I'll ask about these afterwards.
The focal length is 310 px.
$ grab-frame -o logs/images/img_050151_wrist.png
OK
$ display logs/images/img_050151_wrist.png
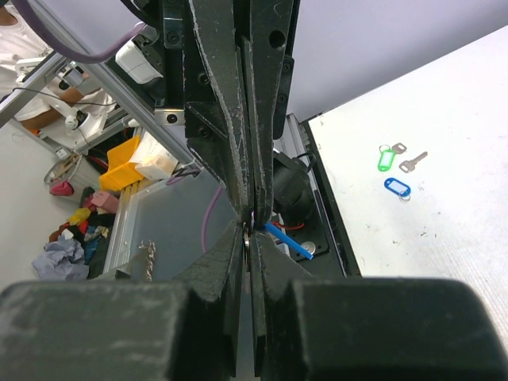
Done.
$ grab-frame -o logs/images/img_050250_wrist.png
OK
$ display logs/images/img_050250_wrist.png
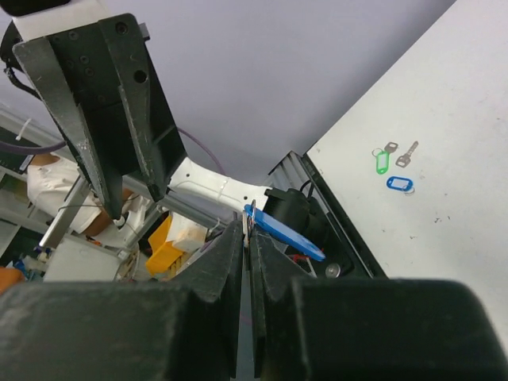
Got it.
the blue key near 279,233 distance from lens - 0.135 meters
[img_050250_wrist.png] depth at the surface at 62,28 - 0.199 meters
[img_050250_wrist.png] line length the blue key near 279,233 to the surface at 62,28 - 0.193 meters
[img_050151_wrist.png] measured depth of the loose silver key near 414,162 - 0.551 meters
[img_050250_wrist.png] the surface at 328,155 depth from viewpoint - 0.709 meters
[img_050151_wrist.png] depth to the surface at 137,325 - 0.030 meters
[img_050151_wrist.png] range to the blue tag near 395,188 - 0.540 meters
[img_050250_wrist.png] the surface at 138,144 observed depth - 0.176 meters
